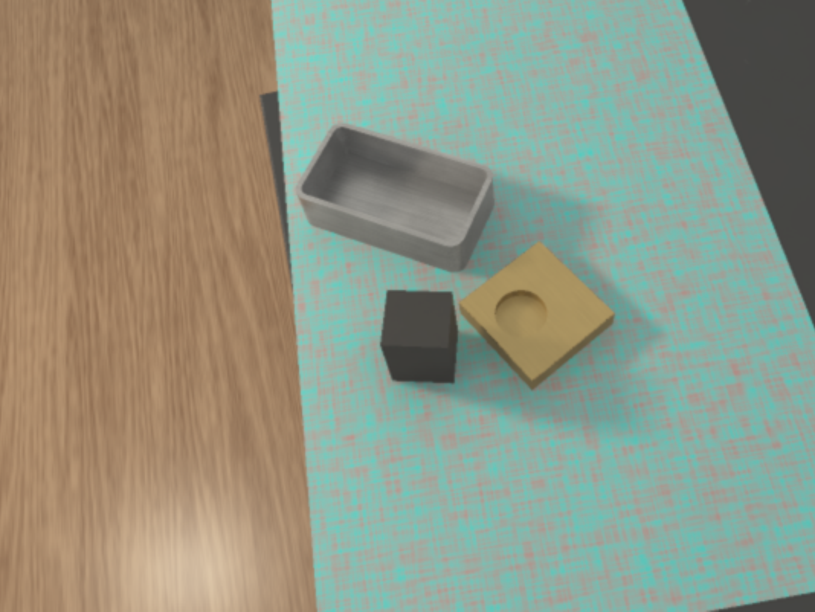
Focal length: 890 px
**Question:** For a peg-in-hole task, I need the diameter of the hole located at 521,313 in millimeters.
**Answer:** 33

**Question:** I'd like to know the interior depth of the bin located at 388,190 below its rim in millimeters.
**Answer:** 32

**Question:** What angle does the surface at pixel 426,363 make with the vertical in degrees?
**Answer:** 0

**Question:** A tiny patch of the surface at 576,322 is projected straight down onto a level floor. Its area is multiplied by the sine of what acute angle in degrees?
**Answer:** 90

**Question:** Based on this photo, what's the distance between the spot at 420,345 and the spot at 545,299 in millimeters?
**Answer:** 97

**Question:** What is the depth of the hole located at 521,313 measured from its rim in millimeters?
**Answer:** 8

